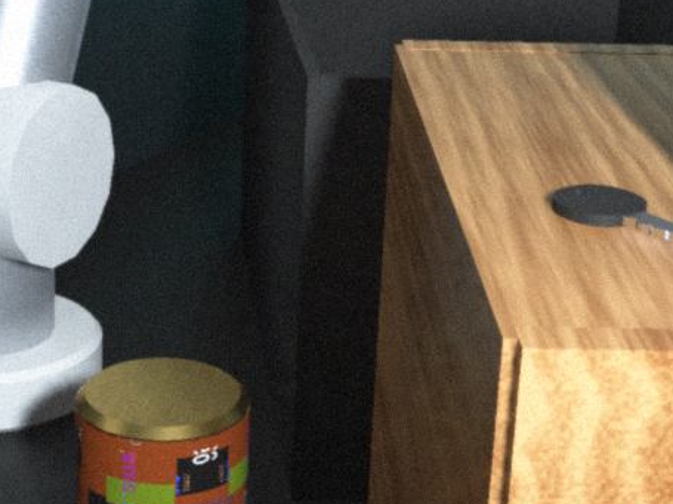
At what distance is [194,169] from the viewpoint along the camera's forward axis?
1333mm

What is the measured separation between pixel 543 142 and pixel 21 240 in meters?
0.39

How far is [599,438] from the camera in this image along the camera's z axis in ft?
1.35

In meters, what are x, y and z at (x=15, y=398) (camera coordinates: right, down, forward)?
(-0.171, 0.078, 0.901)

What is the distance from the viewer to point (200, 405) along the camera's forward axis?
70.8cm

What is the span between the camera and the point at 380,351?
69.5cm

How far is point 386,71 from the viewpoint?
1.17 m

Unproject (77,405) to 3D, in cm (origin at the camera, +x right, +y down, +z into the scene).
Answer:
(-10.8, 6.4, 71.0)

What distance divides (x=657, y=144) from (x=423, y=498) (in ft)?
0.45

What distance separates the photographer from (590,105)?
0.60 metres

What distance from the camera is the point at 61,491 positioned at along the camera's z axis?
0.85 m

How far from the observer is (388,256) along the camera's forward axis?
0.67 m
